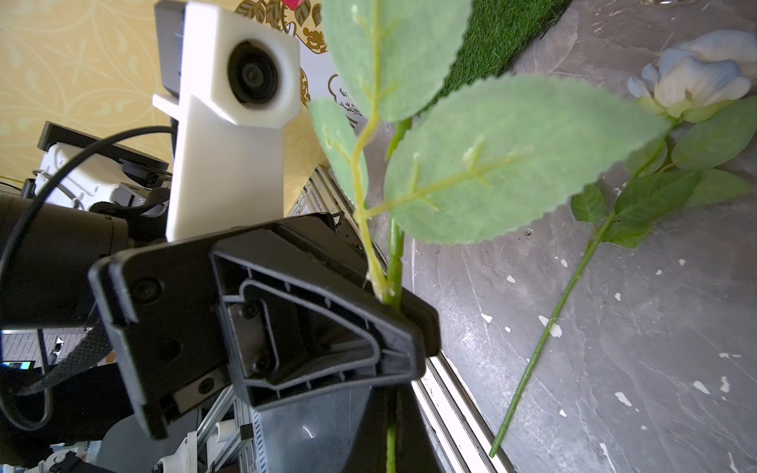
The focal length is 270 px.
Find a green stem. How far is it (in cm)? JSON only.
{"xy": [611, 217], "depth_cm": 27.6}
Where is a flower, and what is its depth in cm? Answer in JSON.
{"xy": [687, 76], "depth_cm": 22.0}
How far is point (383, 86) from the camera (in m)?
0.070
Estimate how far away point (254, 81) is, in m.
0.105
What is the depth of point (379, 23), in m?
0.063
